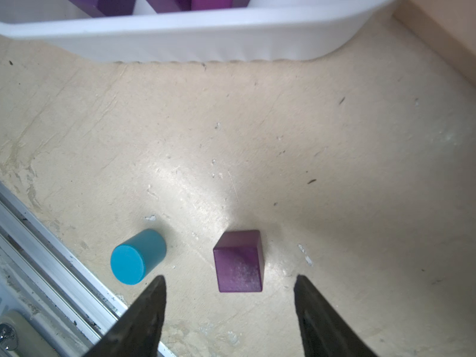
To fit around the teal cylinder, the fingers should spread 3 cm.
